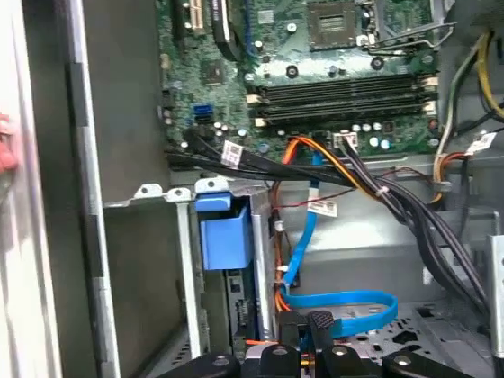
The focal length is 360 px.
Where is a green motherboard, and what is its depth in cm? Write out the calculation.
Location: (269, 62)
Opposite edges: (161, 64), (436, 64)
Size in pixels = 436 - 161 = 275 px
Actual size ~ 24.4 cm
Distance from the camera = focal length * actual size / size in pixels = 360 * 24.4 / 275 = 31.9 cm
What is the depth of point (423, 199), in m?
0.323
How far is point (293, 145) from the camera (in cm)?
28.6
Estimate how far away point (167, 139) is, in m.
0.324
